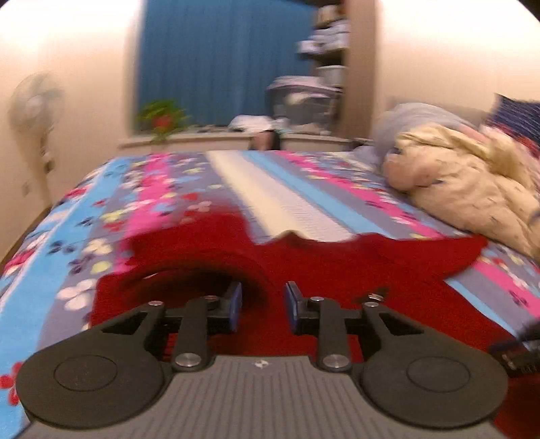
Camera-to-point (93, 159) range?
1.529 m.
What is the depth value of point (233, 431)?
0.037 m.
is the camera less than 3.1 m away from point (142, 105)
Yes.
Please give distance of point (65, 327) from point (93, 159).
1.749 m.
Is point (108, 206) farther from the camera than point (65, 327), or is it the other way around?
Point (108, 206).
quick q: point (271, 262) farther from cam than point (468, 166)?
No.
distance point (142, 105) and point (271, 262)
2.354 m.
